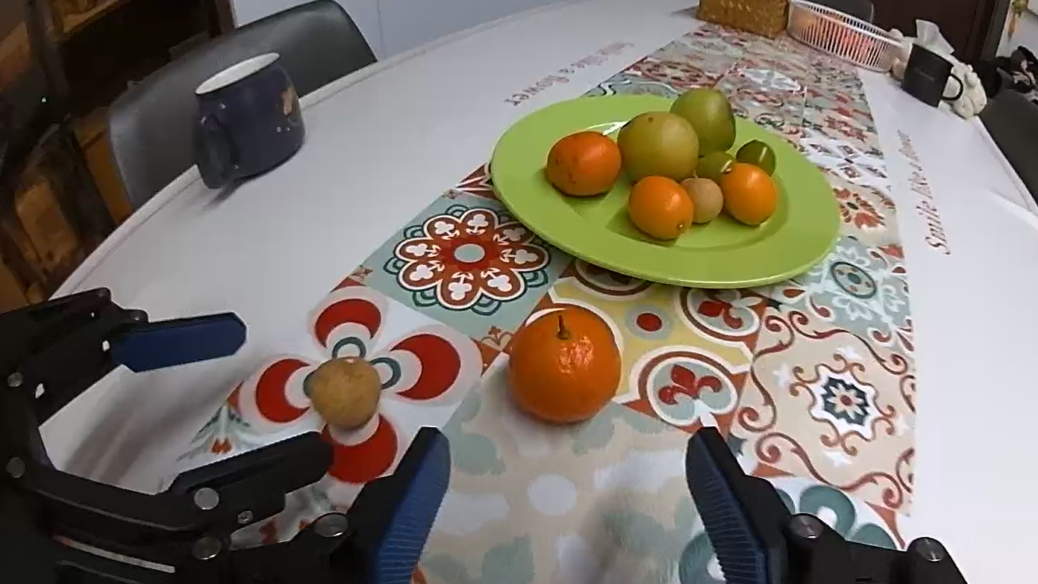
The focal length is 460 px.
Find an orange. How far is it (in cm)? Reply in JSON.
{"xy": [563, 367], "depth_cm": 15.3}
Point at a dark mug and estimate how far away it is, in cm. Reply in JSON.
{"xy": [252, 125], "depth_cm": 27.0}
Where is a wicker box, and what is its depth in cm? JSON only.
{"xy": [733, 0], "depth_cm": 66.1}
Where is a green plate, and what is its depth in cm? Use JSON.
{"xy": [724, 252], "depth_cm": 22.2}
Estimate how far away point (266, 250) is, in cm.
23.9
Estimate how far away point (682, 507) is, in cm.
14.9
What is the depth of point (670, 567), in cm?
13.4
